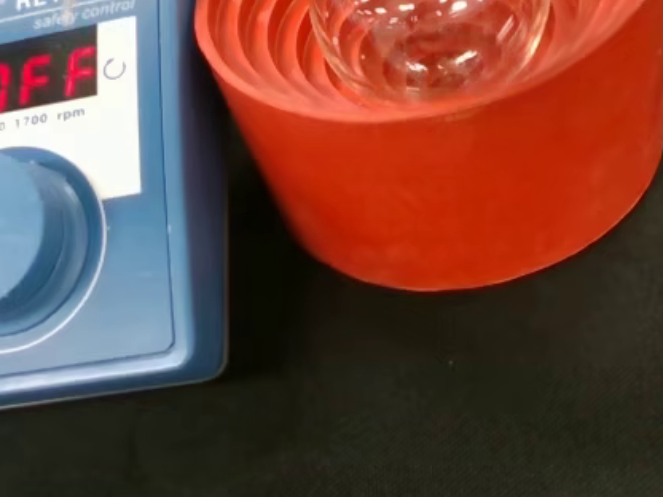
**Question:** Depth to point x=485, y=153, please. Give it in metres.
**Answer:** Around 0.171 metres

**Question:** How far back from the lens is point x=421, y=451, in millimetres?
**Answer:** Around 184 millimetres

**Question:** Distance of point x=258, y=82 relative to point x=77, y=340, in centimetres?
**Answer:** Around 6.0 centimetres

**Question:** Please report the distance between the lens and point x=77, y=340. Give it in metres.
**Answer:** Around 0.182 metres

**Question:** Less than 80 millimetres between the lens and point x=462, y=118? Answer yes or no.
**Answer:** No

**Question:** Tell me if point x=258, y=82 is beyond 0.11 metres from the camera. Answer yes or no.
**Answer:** Yes

